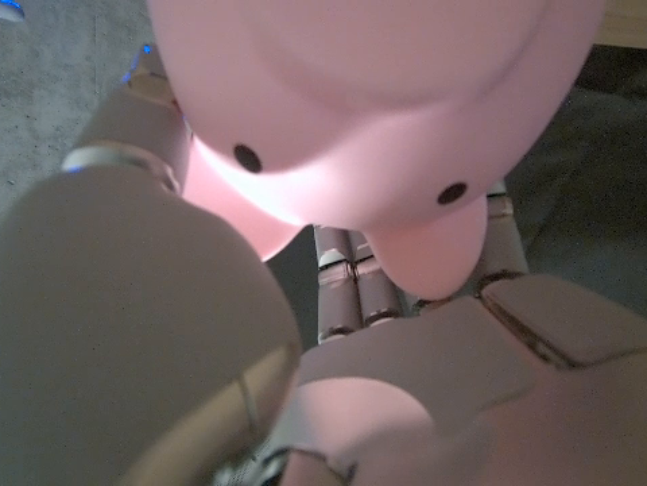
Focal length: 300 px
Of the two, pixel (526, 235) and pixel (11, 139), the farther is pixel (11, 139).
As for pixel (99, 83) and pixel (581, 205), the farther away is pixel (99, 83).
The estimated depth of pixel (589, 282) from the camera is 395 mm.
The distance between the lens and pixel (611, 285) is 381 mm.
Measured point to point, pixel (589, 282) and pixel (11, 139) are 1099 mm apart.
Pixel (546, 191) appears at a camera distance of 418 mm.
